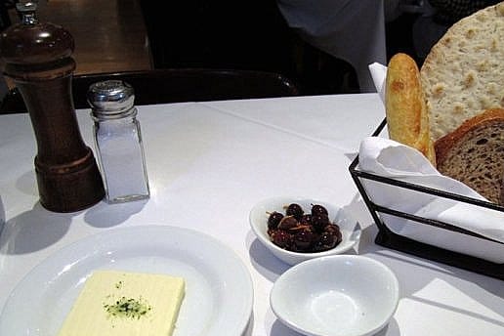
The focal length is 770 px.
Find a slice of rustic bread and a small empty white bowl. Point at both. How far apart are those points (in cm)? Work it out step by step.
Slice of rustic bread: pixel (487, 151), depth ≈ 68.7 cm
Small empty white bowl: pixel (336, 298), depth ≈ 63.0 cm
Gap across the image ≈ 18.6 cm
Depth gap = 68.7 − 63.0 = 5.7 cm
Total distance = √(gap across the image² + depth gap²) = √(18.6² + 5.7²) = 19.5 cm
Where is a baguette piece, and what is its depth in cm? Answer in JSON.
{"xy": [406, 105], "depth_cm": 66.1}
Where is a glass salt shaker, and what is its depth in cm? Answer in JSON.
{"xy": [118, 141], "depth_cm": 73.1}
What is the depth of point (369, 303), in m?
0.619
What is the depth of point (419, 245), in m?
0.692
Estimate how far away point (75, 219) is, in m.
0.736
